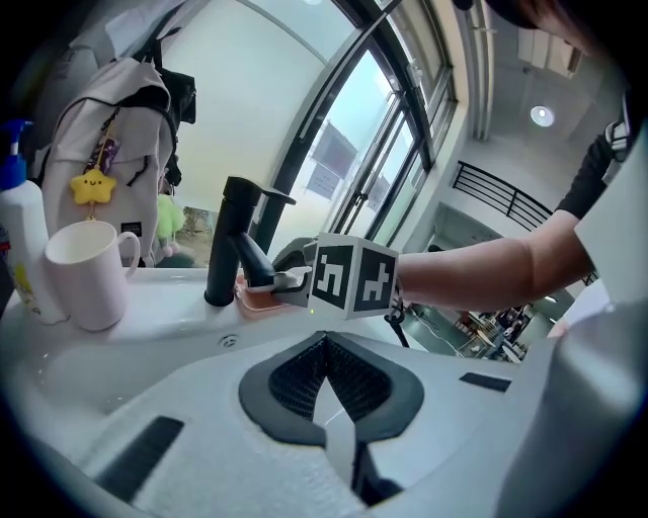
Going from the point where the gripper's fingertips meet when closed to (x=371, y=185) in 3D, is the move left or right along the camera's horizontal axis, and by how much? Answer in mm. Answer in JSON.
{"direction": "right", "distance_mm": 501}

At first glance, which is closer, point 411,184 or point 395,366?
point 395,366

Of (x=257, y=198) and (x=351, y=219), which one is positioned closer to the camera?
(x=257, y=198)

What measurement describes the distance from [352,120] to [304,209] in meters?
0.879

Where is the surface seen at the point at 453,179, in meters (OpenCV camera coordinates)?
(3.262, -1.961, 2.920)

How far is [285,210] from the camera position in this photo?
1126 mm

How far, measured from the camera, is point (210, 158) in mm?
617

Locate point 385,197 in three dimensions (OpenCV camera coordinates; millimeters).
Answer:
(864, -836, 1981)

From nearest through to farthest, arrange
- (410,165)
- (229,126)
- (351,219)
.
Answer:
(229,126) < (351,219) < (410,165)

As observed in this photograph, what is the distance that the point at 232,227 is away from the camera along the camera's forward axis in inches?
6.09

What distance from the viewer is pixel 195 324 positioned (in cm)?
15.3

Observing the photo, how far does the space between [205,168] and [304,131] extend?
0.617 metres

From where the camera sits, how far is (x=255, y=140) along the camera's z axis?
716mm

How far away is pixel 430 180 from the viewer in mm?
2450

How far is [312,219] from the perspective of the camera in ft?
4.499

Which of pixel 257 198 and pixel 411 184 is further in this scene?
pixel 411 184

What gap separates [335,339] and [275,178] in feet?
3.307

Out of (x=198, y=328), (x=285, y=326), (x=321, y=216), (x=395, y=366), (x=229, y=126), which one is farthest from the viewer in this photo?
(x=321, y=216)

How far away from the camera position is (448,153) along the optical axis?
2186mm

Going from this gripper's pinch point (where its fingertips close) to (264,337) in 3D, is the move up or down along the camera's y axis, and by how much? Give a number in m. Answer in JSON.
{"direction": "down", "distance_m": 0.082}

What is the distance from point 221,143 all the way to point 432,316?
146.10 inches

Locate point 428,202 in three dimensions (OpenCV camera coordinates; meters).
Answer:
(2.037, -1.055, 2.531)

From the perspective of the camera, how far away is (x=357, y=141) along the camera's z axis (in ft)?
3.838

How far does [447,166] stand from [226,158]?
3631 millimetres

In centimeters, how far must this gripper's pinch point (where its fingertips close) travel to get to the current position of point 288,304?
15.7

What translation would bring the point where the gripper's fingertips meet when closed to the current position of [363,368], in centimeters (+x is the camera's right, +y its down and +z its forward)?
(1.3, 0.6, -4.1)

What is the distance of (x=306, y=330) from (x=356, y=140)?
1.516 m
